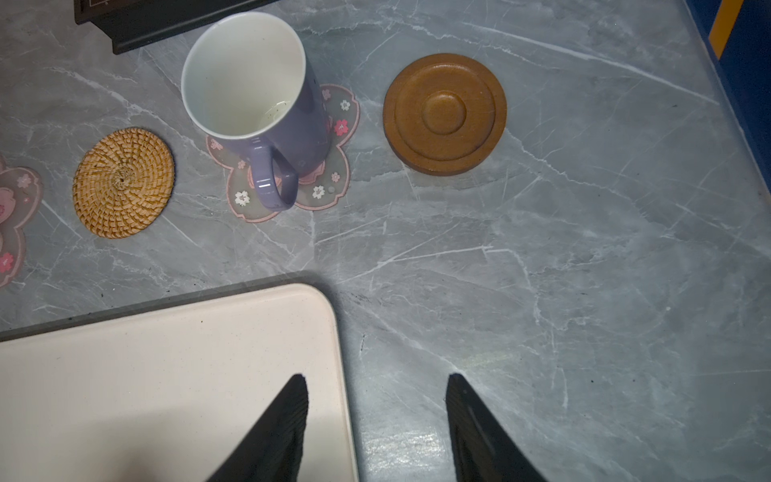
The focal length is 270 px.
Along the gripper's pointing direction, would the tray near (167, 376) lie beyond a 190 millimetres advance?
no
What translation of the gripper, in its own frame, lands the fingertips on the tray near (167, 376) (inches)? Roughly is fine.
You'd move 7 inches to the left, 5 inches down and 4 inches forward.
